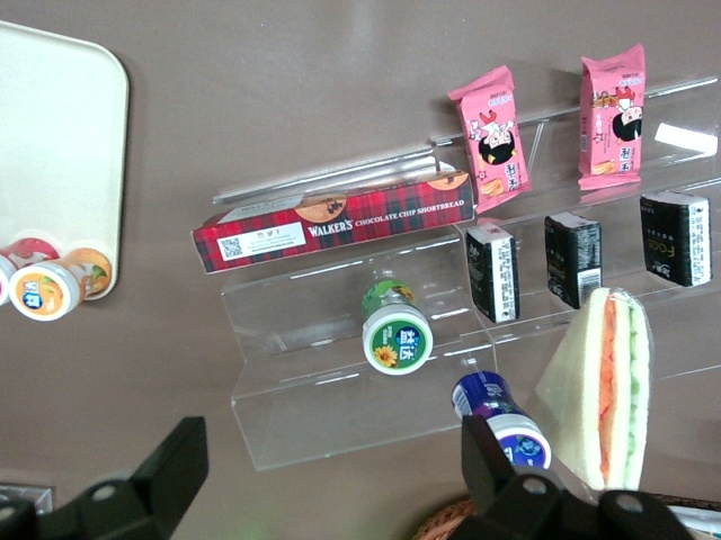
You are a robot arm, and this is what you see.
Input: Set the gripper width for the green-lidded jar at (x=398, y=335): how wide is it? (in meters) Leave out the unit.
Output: 0.052
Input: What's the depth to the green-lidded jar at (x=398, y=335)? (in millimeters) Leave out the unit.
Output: 336
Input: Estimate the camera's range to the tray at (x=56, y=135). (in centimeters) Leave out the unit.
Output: 44.0
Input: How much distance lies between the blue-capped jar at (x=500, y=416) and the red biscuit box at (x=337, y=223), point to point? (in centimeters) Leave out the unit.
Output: 19.7
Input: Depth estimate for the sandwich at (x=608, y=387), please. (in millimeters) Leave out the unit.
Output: 312
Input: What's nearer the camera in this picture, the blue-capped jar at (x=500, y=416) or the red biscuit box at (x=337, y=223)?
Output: blue-capped jar
